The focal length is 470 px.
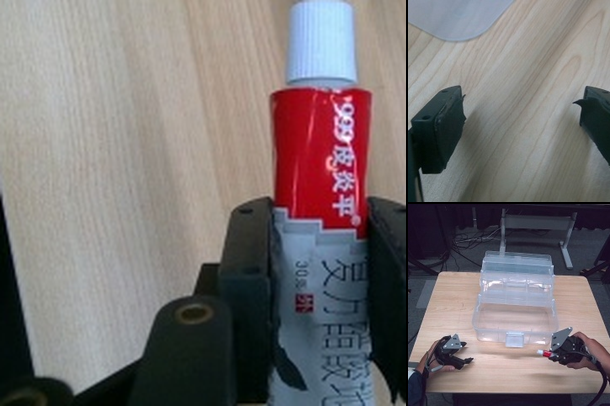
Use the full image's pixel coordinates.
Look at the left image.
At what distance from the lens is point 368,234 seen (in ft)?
0.29

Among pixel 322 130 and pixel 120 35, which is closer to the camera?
pixel 322 130

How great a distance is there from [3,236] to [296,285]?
142mm

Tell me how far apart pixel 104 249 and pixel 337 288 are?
122mm

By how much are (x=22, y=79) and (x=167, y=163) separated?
0.07 metres

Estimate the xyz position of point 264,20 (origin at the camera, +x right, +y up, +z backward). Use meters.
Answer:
(0.026, 0.077, -0.197)

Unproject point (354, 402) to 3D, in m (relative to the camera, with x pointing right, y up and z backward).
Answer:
(0.029, -0.038, -0.085)

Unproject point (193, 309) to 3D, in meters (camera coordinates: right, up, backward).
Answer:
(-0.001, -0.016, -0.073)

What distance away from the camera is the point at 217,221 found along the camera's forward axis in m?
0.19

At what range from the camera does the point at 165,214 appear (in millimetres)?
191

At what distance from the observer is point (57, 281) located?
190 millimetres

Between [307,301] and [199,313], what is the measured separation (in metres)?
0.02

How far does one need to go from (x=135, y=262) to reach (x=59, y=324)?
0.04m

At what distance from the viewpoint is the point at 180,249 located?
0.19 metres

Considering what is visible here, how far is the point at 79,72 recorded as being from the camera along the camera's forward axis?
0.20 meters

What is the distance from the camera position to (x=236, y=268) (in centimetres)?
7.5

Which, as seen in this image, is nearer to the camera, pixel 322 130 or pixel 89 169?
pixel 322 130

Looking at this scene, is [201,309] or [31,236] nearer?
[201,309]

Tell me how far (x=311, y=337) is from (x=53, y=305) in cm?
12.9

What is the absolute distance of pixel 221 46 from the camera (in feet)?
0.64

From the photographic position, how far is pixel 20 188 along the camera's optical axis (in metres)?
0.19
